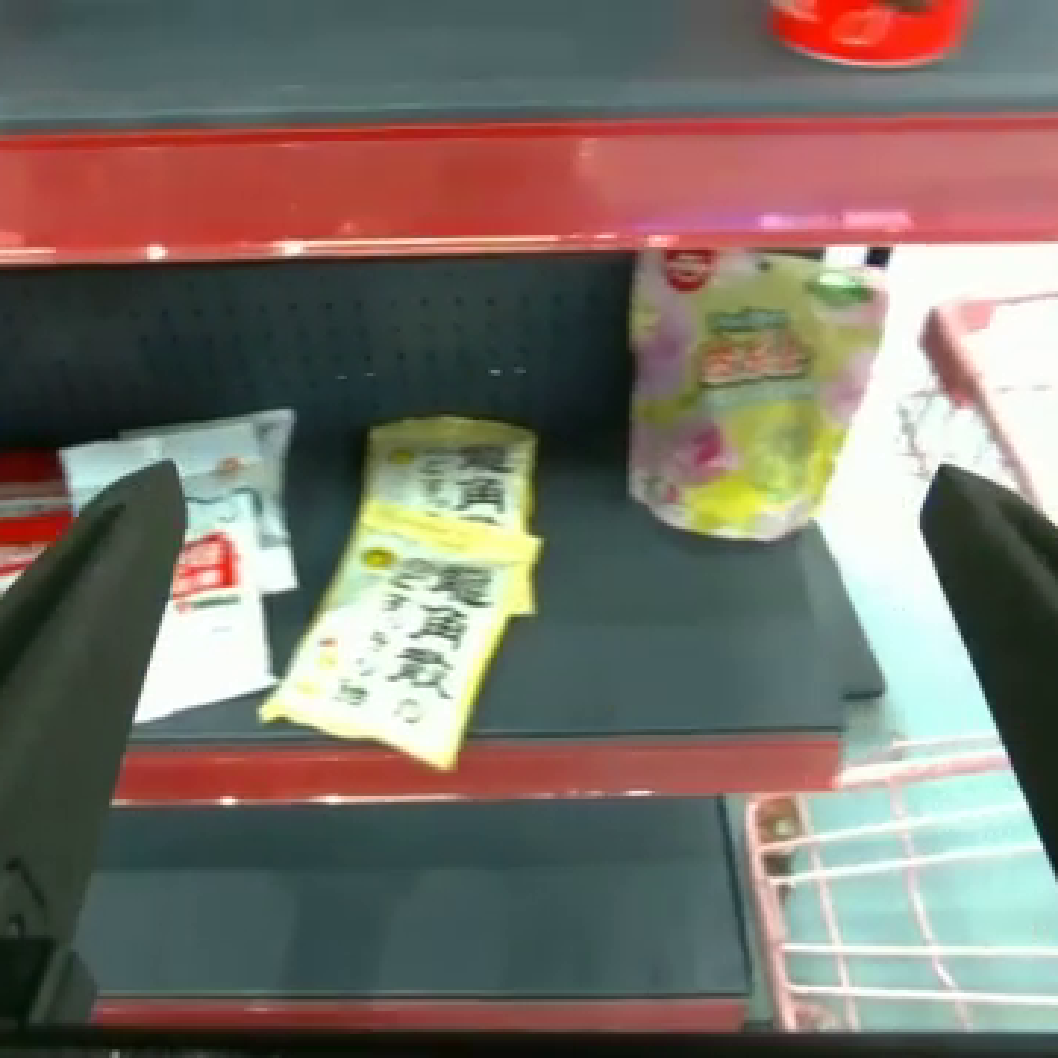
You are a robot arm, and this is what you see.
Would you mind estimating how wide the yellow-green bag is (millimetres)? Leave out the unit.
=> 120
Compute the depth of the pale pouch in camera coordinates. Give it in millimetres. Leave out the unit.
=> 668
